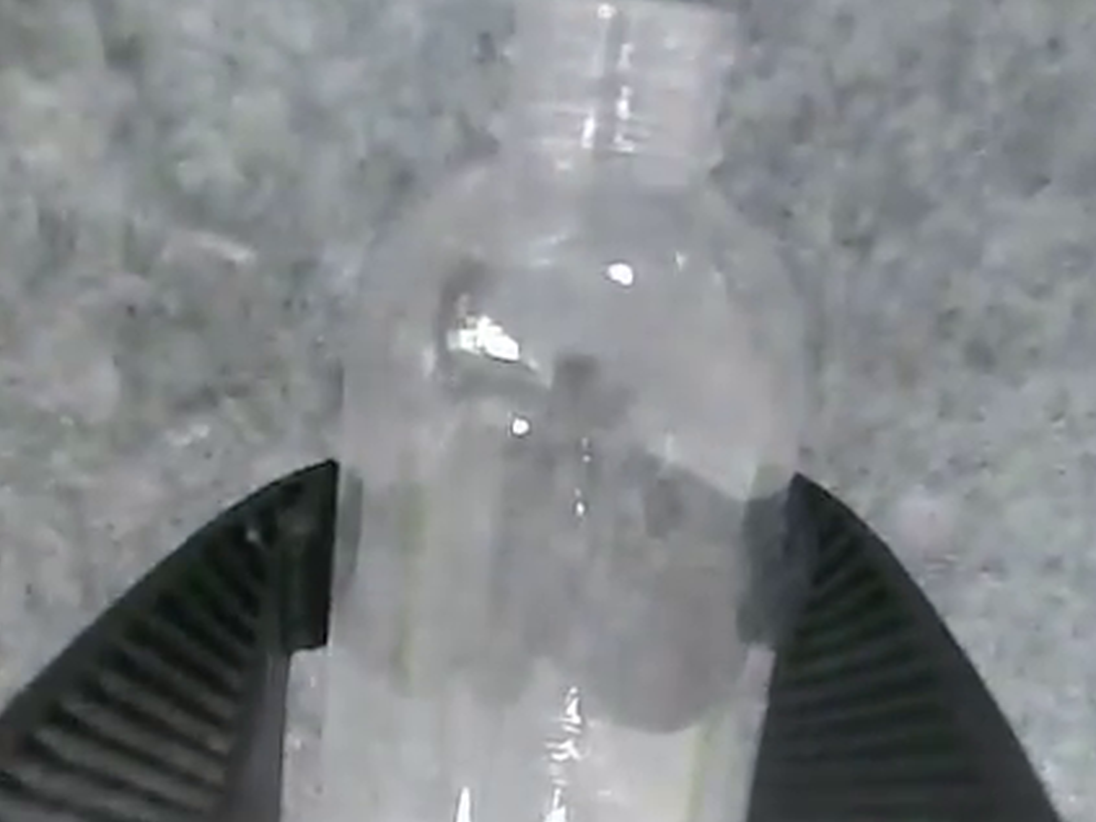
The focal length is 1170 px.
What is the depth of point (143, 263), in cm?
12.1
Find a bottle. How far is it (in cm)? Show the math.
Location: (576, 351)
Opposite edges: (342, 458), (786, 485)
Apparent size = sqrt((786 - 342)^2 + (485 - 458)^2) = 445 px
Physical size: about 4.8 cm
Distance from the camera = focal length * physical size / apparent size = 1170 * 4.8 / 445 = 12.6 cm
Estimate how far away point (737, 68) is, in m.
0.119
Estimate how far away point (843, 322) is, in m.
0.129
